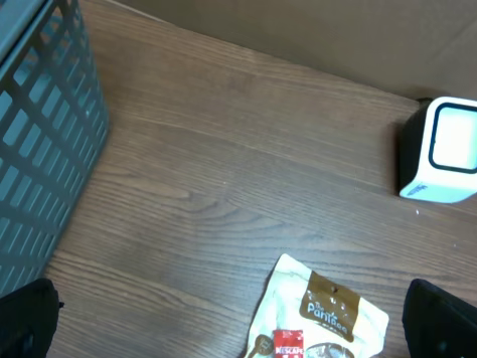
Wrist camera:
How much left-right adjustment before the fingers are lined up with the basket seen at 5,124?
Left: 14.5 centimeters.
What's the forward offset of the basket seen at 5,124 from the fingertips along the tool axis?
13.7 centimeters.
